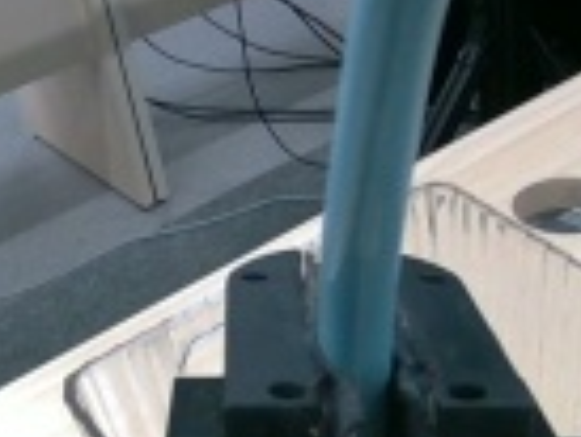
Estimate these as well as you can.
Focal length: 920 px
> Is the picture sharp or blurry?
It is rather blurry and low in resolution, so fine details are hard to make out.
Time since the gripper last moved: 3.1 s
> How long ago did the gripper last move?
The gripper last moved 3.1 seconds ago.
> What's the distance to the spot at pixel (273, 307) from the camera position?
10.3 centimetres.
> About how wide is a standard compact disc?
A standard compact disc is 12 centimetres across.
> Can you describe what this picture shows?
A light blue rod rises from a dark piece with holes, in front of a pale wood-like surface, with cables and a grey floor behind.
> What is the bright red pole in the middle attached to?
The pole is blue rather than red, and its lower end meets a black part with holes in it.
> how far is the point at (379, 91) from the spot at pixel (519, 188) in real life
40.7 centimetres.
